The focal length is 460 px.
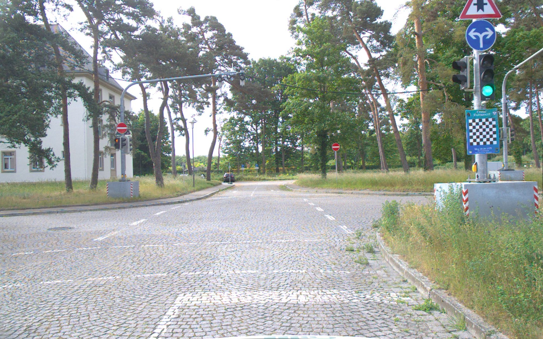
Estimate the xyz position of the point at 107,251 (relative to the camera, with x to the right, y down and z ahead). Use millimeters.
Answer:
(-3450, 1668, 9372)

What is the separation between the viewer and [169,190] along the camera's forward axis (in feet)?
103

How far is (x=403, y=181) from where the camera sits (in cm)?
2974

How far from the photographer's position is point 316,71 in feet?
131

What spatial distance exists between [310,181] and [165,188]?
46.0 feet

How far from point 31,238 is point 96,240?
242 centimetres

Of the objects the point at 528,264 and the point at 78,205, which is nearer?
the point at 528,264

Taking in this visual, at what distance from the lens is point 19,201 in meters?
24.1

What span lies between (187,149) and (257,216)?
47.8 m

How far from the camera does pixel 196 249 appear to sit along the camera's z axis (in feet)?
29.8

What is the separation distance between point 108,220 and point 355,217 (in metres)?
8.33

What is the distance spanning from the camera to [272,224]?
12975 millimetres

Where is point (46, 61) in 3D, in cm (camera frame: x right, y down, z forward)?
(-1342, -588, 2668)

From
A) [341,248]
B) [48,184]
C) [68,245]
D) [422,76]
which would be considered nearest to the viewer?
[341,248]

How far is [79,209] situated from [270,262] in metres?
16.7

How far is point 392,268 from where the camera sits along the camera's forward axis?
715 cm

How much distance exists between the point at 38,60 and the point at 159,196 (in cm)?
1066

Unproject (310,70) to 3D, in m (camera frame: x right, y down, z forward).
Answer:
(3.07, -8.02, 39.94)

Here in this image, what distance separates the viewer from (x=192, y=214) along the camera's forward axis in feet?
54.5

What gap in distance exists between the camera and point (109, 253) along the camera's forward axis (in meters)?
9.16

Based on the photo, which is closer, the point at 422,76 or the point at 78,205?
the point at 78,205

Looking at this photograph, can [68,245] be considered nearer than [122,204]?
Yes

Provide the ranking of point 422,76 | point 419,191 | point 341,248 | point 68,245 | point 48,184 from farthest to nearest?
point 48,184 > point 422,76 > point 419,191 > point 68,245 > point 341,248
